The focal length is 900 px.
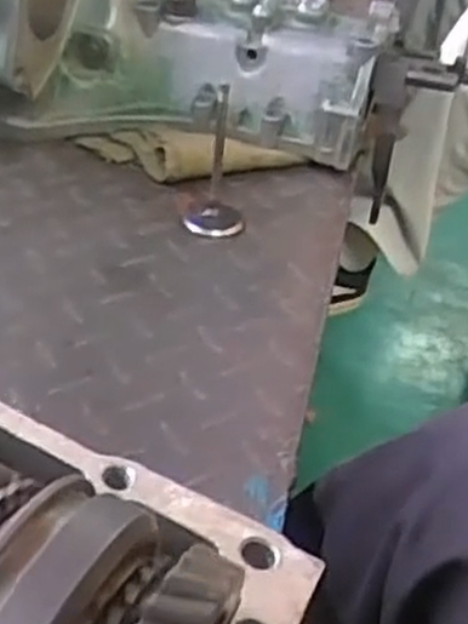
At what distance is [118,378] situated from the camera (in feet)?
1.433

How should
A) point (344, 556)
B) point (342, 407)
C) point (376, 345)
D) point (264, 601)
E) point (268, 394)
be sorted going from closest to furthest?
1. point (264, 601)
2. point (344, 556)
3. point (268, 394)
4. point (342, 407)
5. point (376, 345)

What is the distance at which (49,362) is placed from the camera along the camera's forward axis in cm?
44.2

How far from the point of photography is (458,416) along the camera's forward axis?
0.350 metres

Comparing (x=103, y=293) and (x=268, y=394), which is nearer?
(x=268, y=394)

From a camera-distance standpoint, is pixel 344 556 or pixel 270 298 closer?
pixel 344 556

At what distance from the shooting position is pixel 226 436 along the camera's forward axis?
1.347ft

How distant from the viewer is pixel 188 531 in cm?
23.7

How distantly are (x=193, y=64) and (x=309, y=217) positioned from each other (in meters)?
0.152

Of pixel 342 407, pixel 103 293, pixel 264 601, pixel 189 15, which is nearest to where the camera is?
pixel 264 601

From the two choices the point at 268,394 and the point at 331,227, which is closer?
the point at 268,394

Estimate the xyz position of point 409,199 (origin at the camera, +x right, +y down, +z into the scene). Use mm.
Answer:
(203, -132, 1081)

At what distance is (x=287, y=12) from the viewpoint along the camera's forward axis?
63.3cm

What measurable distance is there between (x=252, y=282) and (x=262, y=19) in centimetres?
21.9

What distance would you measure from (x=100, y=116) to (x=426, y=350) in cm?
111.0

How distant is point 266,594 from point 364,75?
450mm

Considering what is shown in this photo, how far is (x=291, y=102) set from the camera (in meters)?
0.633

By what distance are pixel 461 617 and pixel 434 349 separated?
4.508ft

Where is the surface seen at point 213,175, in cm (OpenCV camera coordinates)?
(-1.4, -9.2, 60.3)

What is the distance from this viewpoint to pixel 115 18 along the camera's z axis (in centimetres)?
63.2

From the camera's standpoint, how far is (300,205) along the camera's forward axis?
60.0cm

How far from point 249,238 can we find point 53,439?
330mm

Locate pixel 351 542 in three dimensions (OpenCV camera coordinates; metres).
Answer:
(0.046, 0.092, 0.364)
